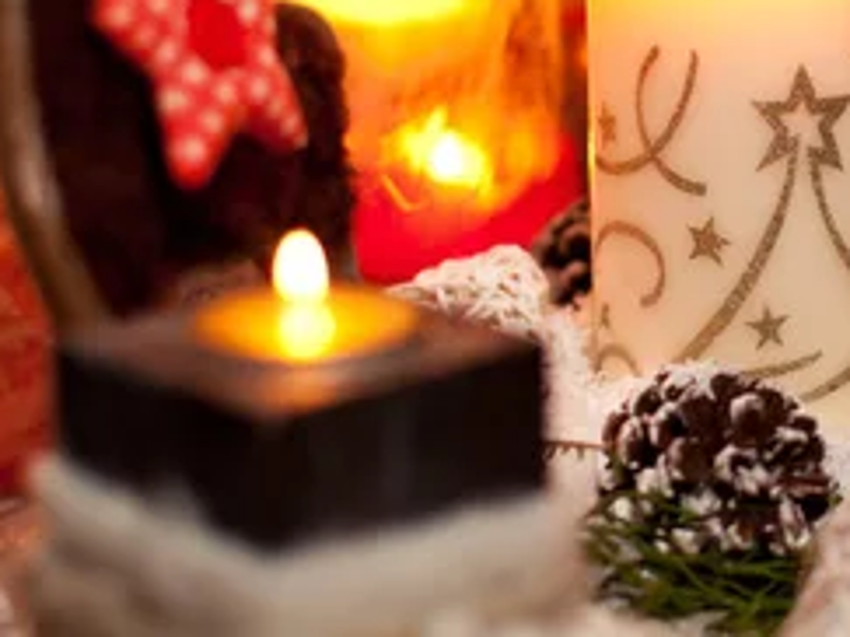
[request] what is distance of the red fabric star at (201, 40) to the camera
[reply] 35.7 inches
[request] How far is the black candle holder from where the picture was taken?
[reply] 31.0 inches
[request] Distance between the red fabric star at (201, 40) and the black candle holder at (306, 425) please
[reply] 5.6 inches
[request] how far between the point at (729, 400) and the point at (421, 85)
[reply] 4.6 inches
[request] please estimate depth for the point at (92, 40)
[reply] 34.6 inches
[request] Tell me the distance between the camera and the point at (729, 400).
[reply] 36.7 inches
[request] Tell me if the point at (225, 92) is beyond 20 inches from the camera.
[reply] yep
